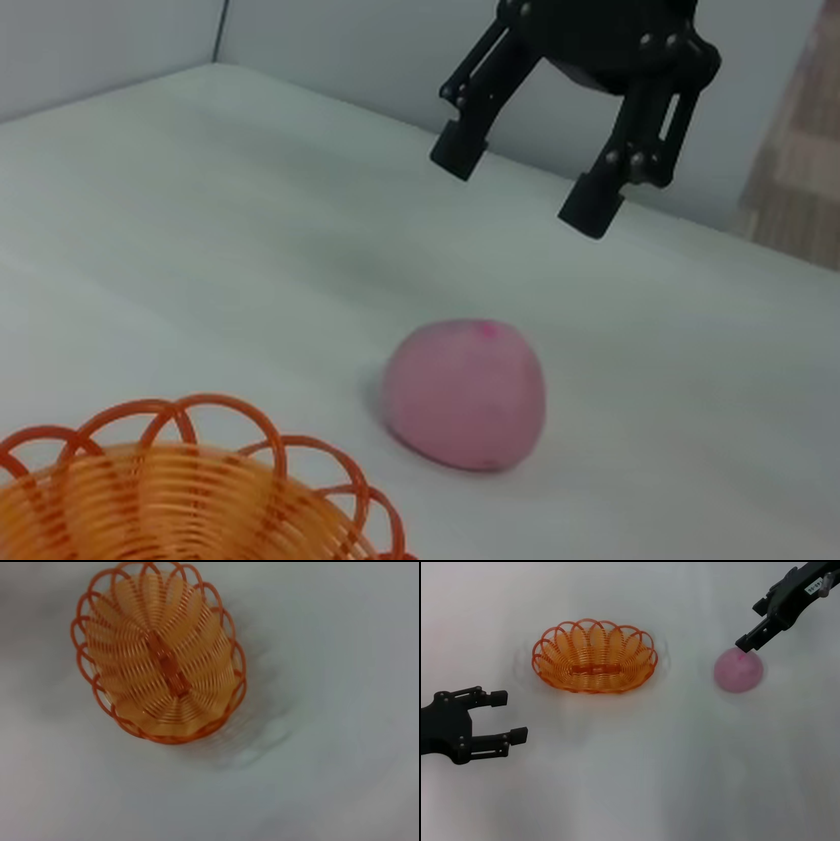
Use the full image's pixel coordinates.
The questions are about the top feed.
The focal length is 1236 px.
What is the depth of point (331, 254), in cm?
64.7
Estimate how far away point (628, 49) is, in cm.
43.8
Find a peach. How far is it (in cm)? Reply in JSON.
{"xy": [462, 393], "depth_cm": 46.2}
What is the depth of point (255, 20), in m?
0.929
